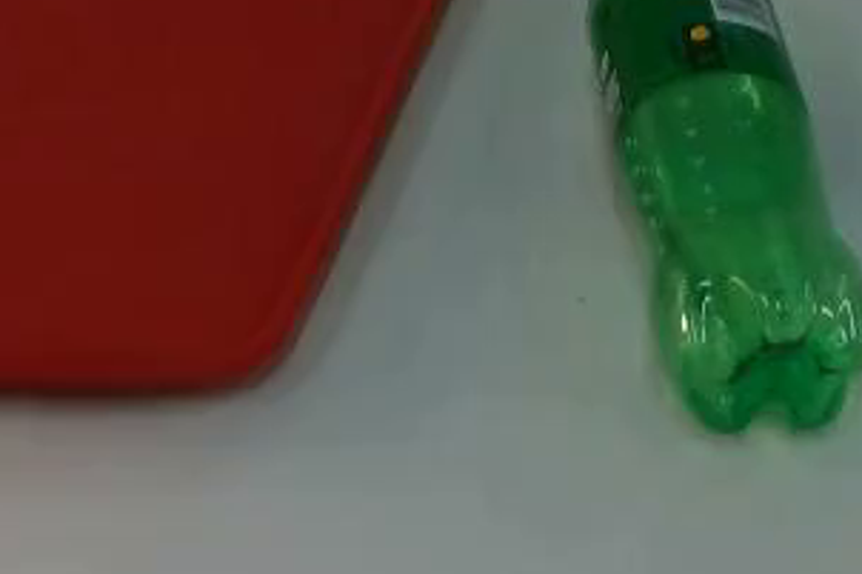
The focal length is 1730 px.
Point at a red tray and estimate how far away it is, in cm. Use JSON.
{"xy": [58, 64], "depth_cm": 60.5}
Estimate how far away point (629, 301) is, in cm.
53.0
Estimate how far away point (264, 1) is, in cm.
62.4
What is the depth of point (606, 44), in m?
0.544
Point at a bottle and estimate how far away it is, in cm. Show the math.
Pixel: (763, 309)
Edges: (627, 173), (805, 113)
Size in the image = √((805 − 627)² + (173 − 113)²) = 188 px
Real size ≈ 5.5 cm
Distance = focal length × real size ÷ size in the image = 1730 × 5.5 ÷ 188 = 50.6 cm
